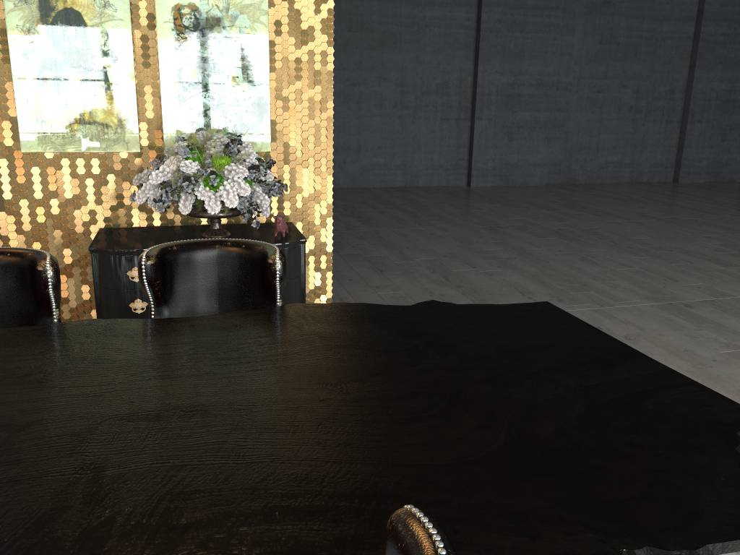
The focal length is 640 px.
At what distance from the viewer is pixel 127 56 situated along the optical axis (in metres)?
4.07

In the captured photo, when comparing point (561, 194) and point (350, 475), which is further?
point (561, 194)

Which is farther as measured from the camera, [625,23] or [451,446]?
[625,23]

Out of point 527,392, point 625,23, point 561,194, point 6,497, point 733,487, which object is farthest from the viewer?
point 625,23

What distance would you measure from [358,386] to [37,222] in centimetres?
344

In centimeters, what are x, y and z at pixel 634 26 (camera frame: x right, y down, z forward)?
(516, -477, 1249)

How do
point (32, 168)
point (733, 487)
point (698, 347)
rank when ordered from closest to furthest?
point (733, 487), point (32, 168), point (698, 347)

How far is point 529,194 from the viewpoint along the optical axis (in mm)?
11462

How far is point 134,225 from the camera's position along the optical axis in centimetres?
437

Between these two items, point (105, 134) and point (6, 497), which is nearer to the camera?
point (6, 497)

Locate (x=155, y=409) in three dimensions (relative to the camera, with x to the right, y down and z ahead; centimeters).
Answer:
(-49, 31, 145)

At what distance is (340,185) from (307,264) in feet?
23.1

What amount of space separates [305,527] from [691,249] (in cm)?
739

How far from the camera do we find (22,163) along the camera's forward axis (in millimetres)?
4089

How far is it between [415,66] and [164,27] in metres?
8.00

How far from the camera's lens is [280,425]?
139cm

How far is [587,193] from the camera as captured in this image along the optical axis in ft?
38.4

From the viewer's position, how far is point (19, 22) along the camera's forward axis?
386cm

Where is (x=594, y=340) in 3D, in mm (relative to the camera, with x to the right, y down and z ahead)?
(676, 210, 1929)

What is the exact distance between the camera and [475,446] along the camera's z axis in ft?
4.36

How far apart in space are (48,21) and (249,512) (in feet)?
12.6

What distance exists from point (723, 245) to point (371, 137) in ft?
20.2

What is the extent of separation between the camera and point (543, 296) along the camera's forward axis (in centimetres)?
548
